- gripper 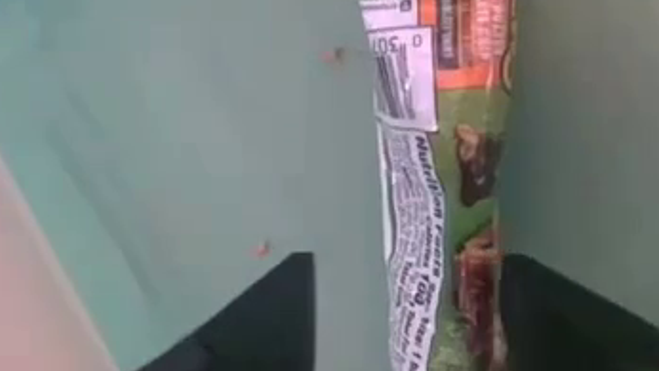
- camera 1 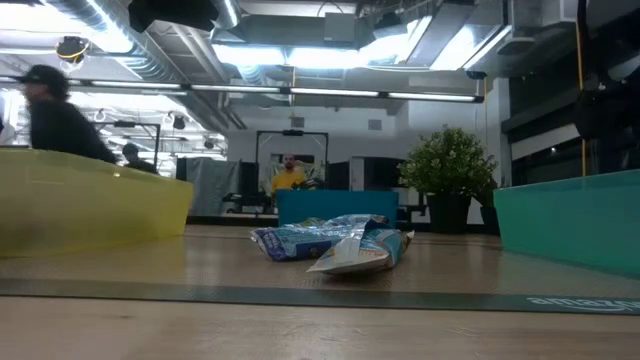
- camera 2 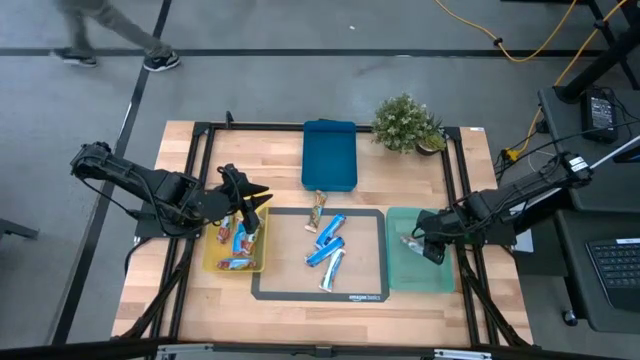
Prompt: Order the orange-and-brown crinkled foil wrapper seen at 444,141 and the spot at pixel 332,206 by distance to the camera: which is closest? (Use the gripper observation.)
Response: the orange-and-brown crinkled foil wrapper seen at 444,141

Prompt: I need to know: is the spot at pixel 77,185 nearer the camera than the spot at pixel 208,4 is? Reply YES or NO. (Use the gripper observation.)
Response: NO

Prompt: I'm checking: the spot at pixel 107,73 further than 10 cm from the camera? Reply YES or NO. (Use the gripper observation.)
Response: YES

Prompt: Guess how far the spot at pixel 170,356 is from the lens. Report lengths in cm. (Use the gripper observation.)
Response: 6.9 cm

